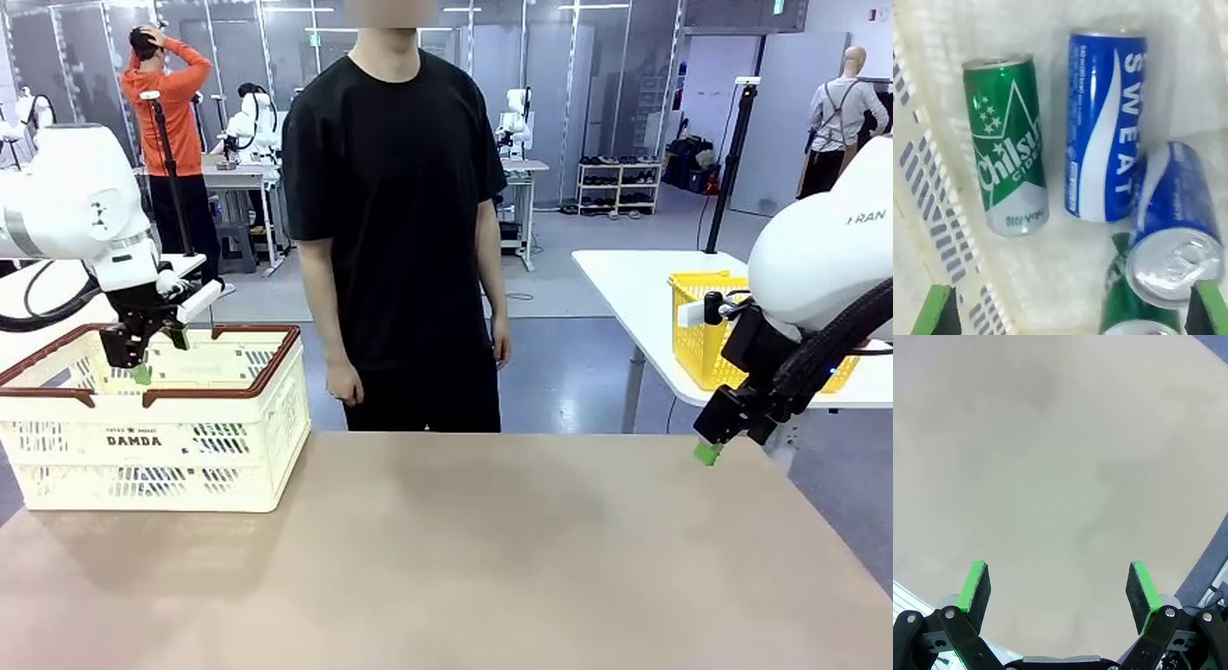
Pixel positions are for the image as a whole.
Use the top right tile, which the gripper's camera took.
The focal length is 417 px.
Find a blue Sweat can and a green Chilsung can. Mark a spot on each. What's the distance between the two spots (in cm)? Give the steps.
Blue Sweat can: pixel (1105, 123), depth ≈ 25.9 cm
Green Chilsung can: pixel (1003, 159), depth ≈ 28.8 cm
Offset across the image ≈ 7.0 cm
Depth offset = 28.8 - 25.9 = 2.9 cm
Distance = sqrt(offset across the image^2 + depth offset^2) = sqrt(7.0^2 + 2.9^2) = 7.6 cm
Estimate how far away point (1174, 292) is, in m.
0.21
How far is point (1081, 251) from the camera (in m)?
0.37
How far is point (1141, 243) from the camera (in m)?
0.21
